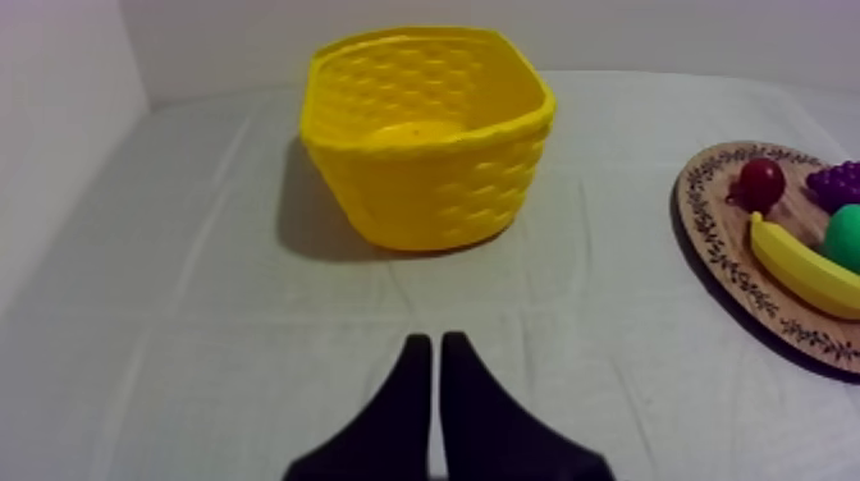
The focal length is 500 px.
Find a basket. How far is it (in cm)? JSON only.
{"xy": [428, 110], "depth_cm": 53.5}
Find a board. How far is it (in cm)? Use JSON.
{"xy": [822, 337], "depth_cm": 29.2}
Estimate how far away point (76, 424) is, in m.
0.28
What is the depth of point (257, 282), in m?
0.39
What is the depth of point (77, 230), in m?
0.46
